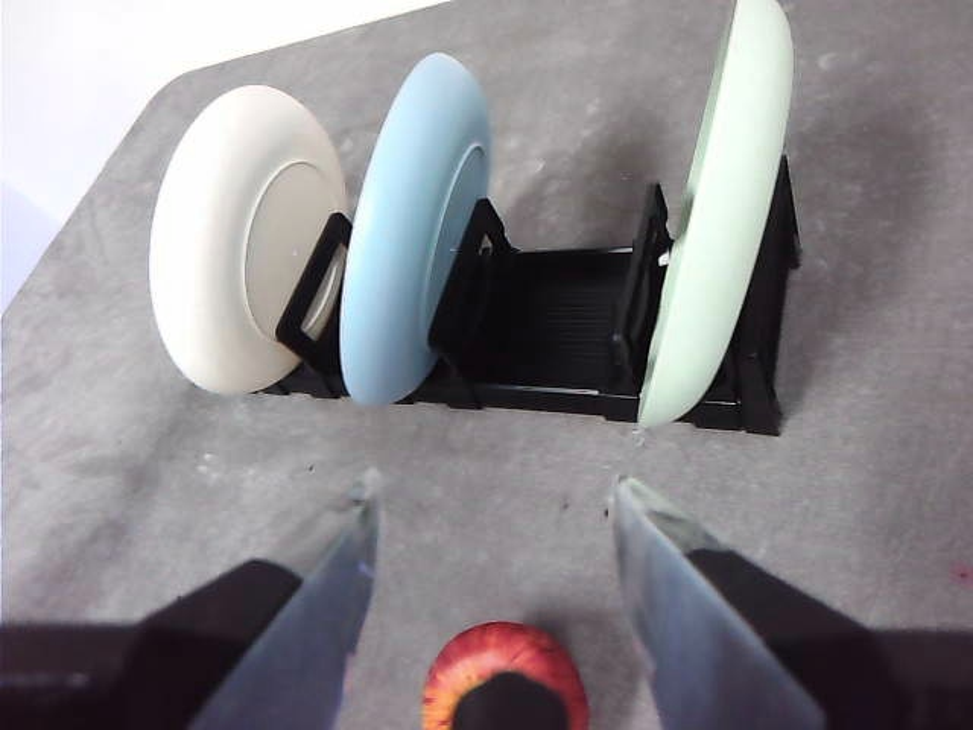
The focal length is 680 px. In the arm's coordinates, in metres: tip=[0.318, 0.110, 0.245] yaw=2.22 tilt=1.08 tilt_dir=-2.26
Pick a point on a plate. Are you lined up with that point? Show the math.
Plate: at (251, 189)
Going straight down, the gripper lands at: (692, 723)
Error right in the picture ≈ -0.180 m
Error up in the picture ≈ 0.256 m
Picture right, in the arm's axes = (cos(yaw), sin(yaw)) = (cos(2.22), sin(2.22)) = (-0.605, 0.797)
Picture up, in the arm's axes = (-sin(yaw), cos(yaw)) = (-0.797, -0.605)
Move = error right × picture right + error up × picture up = -0.180 × (-0.605, 0.797) + 0.256 × (-0.797, -0.605) = (-0.095, -0.298) m
Target = tip + move = (0.318, 0.110) + (-0.095, -0.298) = (0.223, -0.188) m
Length of the move = √((-0.095)² + (-0.298)²) = 0.313 m
Lined up (within 0.02 m)? 0.313 ≥ 0.02, so no
